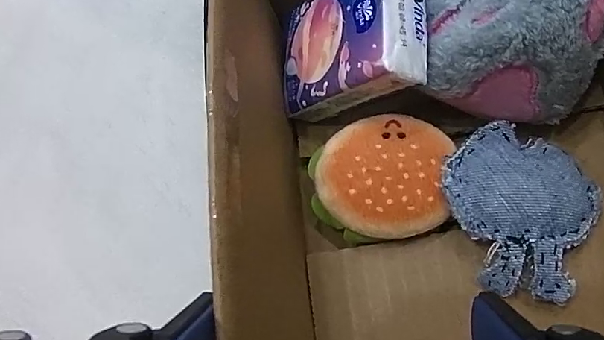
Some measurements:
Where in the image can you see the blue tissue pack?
(351, 37)
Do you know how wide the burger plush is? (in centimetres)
Around 5.0 centimetres across.
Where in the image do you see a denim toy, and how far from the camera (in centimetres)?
(522, 201), 19.6 centimetres
